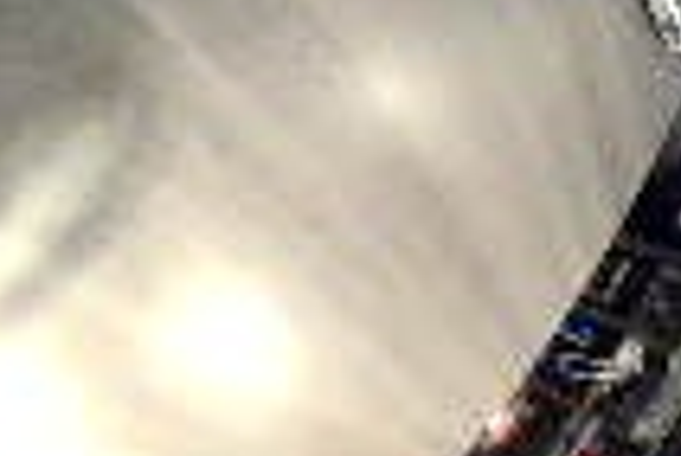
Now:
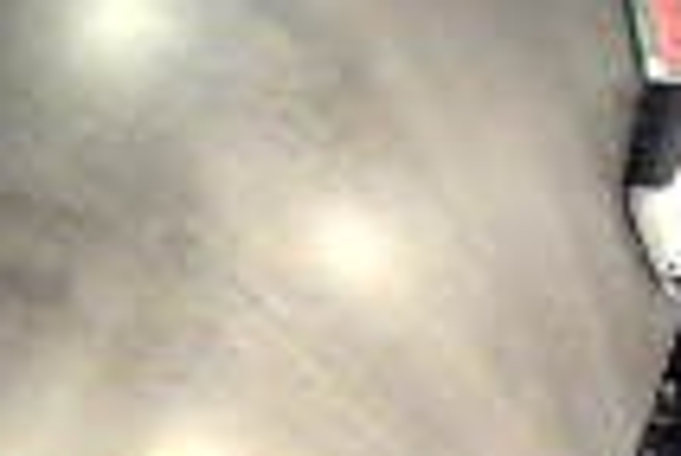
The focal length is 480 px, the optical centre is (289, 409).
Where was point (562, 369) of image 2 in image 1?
[581, 34]
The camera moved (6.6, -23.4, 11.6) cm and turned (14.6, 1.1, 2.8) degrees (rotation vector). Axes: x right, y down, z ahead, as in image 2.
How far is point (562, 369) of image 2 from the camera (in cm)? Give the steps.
Match in image 1: (581, 34)
Lens distortion: too large to triangulate
Estimated depth ~ 28.7 cm
